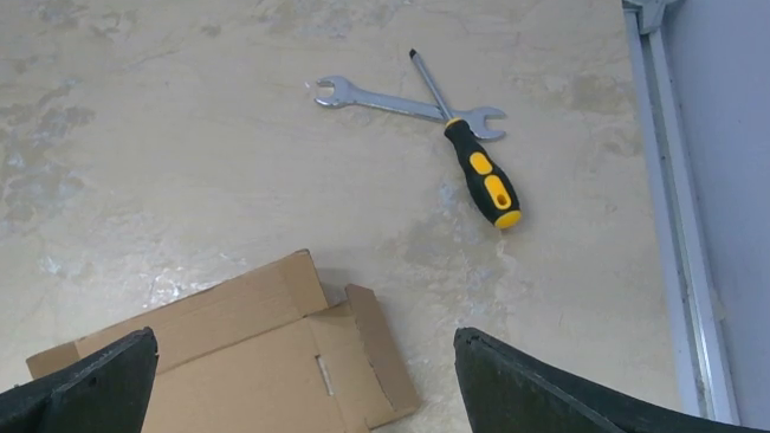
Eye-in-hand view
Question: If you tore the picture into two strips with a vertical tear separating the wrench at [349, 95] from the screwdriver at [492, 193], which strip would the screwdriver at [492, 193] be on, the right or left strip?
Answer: Right

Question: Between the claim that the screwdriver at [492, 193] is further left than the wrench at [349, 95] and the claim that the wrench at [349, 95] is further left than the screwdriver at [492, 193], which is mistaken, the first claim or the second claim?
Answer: The first claim

